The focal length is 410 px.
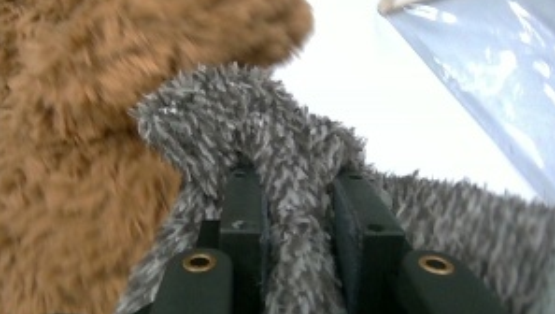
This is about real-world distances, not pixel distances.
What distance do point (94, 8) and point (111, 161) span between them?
67 millimetres

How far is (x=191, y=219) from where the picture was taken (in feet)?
0.315

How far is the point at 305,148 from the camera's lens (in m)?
0.106

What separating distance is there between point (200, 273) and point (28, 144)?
120 millimetres

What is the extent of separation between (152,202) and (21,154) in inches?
2.46

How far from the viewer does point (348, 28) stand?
1.095 feet

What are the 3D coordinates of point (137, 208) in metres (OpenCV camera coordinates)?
(-0.045, 0.017, 0.129)

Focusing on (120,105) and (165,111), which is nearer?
(165,111)

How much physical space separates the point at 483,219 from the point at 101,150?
0.403 ft

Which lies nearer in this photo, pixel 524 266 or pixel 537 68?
pixel 524 266

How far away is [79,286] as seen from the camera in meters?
0.119

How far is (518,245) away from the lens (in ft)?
0.307

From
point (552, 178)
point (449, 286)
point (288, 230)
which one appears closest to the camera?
point (449, 286)

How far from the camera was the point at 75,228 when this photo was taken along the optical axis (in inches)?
5.07

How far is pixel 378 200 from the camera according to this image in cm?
8.6

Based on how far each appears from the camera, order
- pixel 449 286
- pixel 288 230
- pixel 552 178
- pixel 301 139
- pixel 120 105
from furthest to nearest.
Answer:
pixel 552 178, pixel 120 105, pixel 301 139, pixel 288 230, pixel 449 286

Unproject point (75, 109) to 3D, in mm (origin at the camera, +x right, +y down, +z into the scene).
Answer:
(-74, -17, 145)

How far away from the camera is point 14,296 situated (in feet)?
0.392

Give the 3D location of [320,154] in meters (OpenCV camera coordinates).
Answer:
(0.011, -0.001, 0.105)

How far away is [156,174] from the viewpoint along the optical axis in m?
0.134

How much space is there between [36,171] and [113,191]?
1.35 inches

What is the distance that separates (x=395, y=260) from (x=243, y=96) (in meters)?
0.070

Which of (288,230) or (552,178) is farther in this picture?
(552,178)
